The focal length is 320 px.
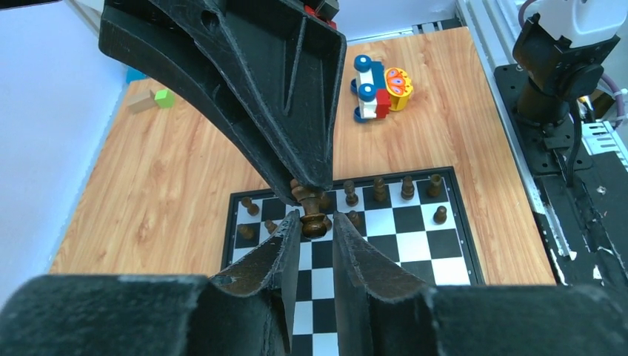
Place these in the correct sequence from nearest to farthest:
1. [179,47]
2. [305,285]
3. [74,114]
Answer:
[179,47]
[305,285]
[74,114]

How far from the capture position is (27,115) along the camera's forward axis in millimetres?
508

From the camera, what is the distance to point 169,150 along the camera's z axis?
0.57 metres

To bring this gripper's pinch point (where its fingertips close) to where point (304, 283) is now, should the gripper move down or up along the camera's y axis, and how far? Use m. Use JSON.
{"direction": "down", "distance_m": 0.106}

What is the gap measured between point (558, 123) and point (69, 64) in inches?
32.27

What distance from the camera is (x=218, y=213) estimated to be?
1.601 ft

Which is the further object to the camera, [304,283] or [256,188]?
[256,188]

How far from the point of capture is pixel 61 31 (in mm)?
582

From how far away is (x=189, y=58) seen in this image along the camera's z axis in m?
0.15

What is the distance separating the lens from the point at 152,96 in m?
0.64

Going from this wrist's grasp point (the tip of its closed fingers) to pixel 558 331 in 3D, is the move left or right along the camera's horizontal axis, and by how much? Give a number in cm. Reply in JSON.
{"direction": "right", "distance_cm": 2.6}

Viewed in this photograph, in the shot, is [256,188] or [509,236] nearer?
[509,236]

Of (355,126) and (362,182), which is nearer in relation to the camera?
(362,182)

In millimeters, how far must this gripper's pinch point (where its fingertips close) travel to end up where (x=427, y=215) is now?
285

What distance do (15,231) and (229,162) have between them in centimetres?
33.1

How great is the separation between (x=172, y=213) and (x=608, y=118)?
25.70 inches

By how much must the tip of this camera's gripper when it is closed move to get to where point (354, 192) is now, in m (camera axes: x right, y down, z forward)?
(0.045, -0.003, 0.253)

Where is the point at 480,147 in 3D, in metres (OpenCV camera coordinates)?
(0.229, -0.048, 0.454)

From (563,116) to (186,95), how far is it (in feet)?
1.57

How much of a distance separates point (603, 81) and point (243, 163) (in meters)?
0.55

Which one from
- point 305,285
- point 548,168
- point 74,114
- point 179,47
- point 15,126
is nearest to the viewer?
point 179,47

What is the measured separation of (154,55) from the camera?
144 millimetres

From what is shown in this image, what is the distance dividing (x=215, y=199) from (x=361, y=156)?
0.773 ft

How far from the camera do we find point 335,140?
510mm

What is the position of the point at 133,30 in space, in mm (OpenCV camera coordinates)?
(-81, -66, 139)

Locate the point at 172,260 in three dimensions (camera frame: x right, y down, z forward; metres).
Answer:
(-0.214, 0.115, 0.462)

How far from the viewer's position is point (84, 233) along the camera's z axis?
520mm
